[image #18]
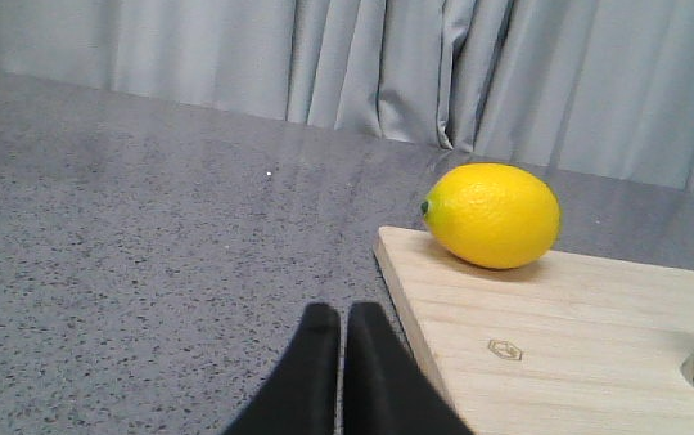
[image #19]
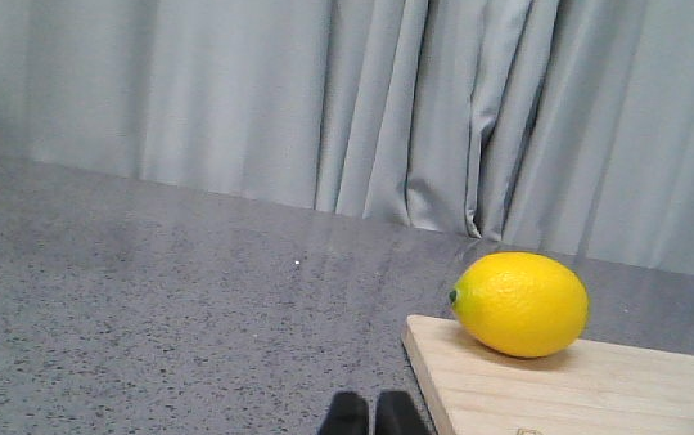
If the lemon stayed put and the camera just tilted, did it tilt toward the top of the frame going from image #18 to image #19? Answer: Yes.
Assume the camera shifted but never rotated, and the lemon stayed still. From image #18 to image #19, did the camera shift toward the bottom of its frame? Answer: No.
